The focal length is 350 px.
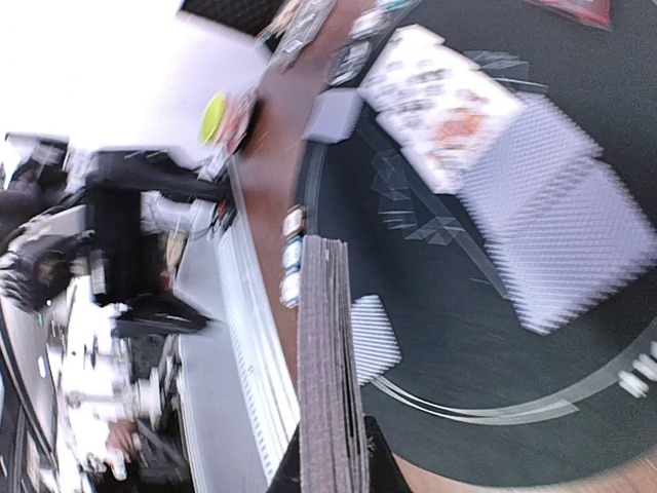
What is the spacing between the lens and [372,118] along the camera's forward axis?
331 mm

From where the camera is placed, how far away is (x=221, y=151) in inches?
30.52

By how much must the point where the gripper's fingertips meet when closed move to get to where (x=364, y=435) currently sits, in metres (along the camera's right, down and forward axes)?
(0.006, -0.008, -0.016)

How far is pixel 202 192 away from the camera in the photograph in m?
0.194

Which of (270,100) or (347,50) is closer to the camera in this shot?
(347,50)

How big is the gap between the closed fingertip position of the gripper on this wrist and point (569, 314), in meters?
0.140

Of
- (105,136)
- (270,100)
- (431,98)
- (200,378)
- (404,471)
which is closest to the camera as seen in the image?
(404,471)

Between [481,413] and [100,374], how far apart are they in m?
3.771

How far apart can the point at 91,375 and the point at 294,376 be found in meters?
3.560

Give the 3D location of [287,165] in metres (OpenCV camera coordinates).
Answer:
(-0.064, -0.110, 0.481)

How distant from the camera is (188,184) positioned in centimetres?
19.2

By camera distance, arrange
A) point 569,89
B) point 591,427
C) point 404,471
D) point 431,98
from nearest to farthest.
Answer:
point 591,427 < point 569,89 < point 404,471 < point 431,98

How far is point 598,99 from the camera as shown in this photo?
0.150m

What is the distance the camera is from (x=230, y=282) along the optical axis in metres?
0.583

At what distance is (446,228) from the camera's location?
0.237 metres

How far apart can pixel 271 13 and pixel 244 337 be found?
0.680 metres

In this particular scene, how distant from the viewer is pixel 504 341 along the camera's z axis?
184 millimetres

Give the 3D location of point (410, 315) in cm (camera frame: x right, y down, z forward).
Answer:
(5.7, 5.3, 25.0)

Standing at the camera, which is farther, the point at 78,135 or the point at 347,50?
the point at 78,135

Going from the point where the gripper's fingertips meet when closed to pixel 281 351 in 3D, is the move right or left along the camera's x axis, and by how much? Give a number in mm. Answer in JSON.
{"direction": "left", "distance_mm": 64}

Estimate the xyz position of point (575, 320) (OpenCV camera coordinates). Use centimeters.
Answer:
(12.8, 4.1, 15.1)

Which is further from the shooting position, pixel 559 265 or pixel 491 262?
pixel 491 262

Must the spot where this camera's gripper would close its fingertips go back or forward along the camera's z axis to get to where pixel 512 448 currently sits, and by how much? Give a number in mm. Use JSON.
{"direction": "forward", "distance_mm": 69}

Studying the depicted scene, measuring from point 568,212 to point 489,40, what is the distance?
153 millimetres

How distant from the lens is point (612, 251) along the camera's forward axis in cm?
13.9

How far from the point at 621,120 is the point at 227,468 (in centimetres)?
66.2

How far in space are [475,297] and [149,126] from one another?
0.837 m
